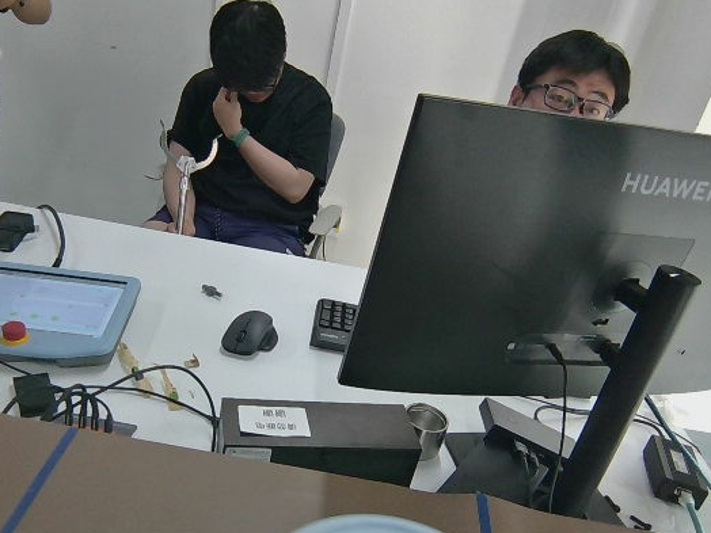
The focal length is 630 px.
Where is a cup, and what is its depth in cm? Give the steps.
Location: (428, 419)
Opposite edges: (423, 403), (437, 453)
Size in pixels = √((437 - 423)² + (453 - 403)²) = 52 px
Physical size ≈ 6.5 cm
Depth = focal length × physical size / size in pixels = 630 × 6.5 / 52 = 78.8 cm
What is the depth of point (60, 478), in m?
0.549
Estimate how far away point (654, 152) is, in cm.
56.9
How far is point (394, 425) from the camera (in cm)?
74.3
